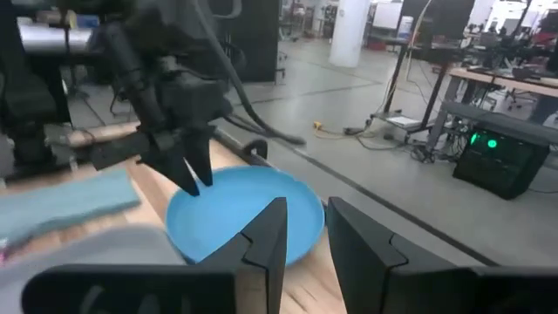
How far forward, along the gripper's axis, is the blue plate at column 207, row 217 from the tips of the jaws, in m?

0.315 meters

How far left/right must the TCP travel to sit in line with the blue plate at column 207, row 217, in m?

0.132 meters left

